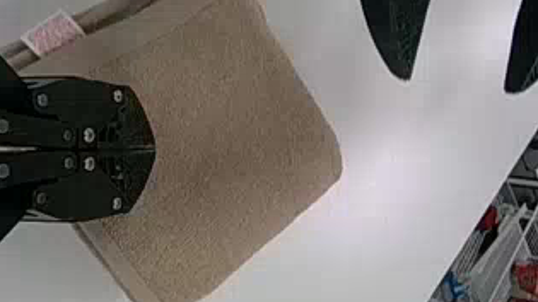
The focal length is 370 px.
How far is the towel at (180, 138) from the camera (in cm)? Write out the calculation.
Actual size ≈ 16.2 cm
Opposite edges: (113, 26), (250, 255)
Apparent size = √((250 − 113)² + (255 − 26)²) = 267 px
Distance = focal length × actual size / apparent size = 370 × 16.2 / 267 = 22.4 cm
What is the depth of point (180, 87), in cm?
22.0
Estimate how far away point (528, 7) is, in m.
0.241
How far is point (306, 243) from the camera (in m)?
0.344
